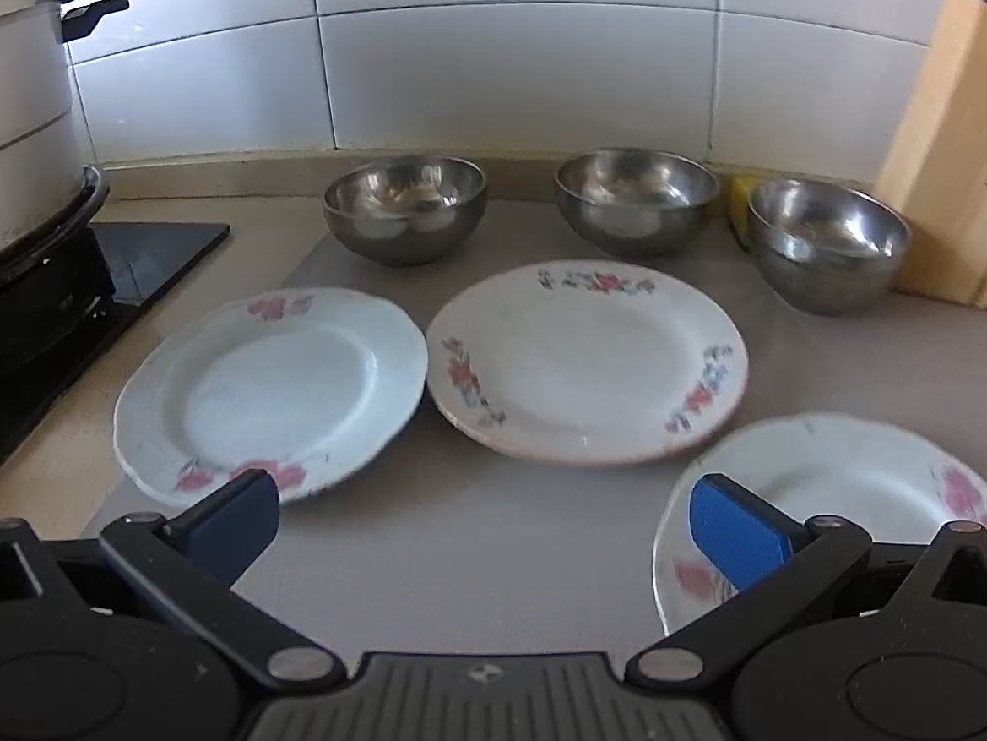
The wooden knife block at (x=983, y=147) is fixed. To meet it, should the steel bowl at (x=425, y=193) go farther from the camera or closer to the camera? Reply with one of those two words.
closer
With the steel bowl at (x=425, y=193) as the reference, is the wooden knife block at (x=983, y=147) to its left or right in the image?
right
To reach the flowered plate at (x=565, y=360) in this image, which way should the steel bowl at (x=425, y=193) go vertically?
down
